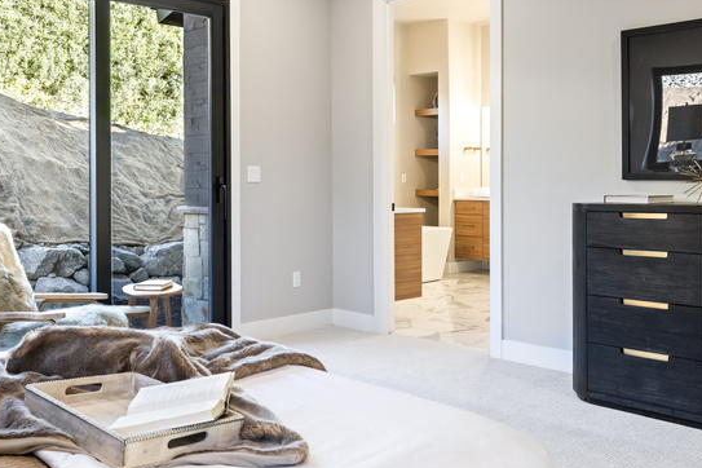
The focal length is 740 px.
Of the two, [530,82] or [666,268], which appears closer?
[666,268]

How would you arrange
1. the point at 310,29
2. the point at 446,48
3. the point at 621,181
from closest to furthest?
the point at 621,181 → the point at 310,29 → the point at 446,48

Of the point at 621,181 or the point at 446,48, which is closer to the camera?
the point at 621,181

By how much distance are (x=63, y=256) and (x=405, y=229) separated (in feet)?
10.6

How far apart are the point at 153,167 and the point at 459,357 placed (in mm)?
2185

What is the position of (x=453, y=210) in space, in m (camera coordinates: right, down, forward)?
(1.15, -0.28, 8.47)

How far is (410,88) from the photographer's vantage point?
8645 millimetres

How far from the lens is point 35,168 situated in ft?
12.9

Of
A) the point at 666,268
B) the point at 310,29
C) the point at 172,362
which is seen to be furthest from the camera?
the point at 310,29

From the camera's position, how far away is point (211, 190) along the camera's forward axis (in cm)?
473

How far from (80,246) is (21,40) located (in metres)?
1.17

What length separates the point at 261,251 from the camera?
503cm

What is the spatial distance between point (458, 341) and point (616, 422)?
1708mm

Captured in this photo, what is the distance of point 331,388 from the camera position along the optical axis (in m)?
1.90

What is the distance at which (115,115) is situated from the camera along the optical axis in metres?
4.24

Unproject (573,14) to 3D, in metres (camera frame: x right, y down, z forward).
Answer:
(1.23, -1.22, 4.12)

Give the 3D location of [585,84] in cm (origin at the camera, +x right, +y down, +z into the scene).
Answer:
(128, -82, 409)

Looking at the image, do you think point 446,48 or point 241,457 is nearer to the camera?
point 241,457

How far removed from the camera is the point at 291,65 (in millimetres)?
5145

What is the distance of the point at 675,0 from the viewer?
12.3 ft

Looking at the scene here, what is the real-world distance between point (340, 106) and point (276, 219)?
967 millimetres

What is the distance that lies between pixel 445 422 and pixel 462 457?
0.17 meters

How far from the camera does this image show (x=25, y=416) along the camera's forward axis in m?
1.55
